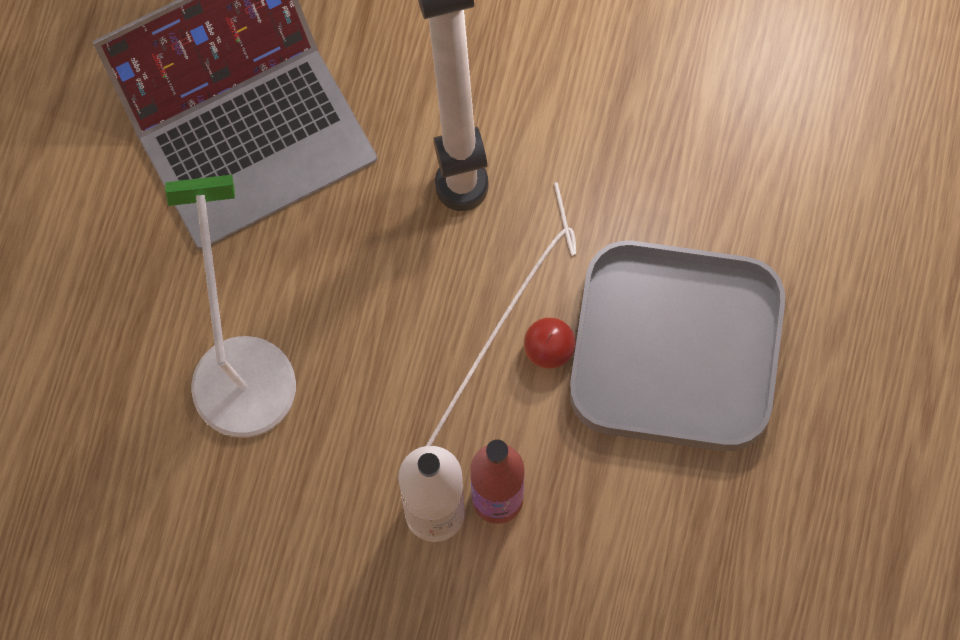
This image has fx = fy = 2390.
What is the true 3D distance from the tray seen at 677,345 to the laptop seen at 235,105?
0.78 m or so.
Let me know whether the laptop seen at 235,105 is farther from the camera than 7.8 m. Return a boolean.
False
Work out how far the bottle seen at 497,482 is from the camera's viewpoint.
3.31 m from the camera.
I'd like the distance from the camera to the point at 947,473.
Roughly 3.53 m.
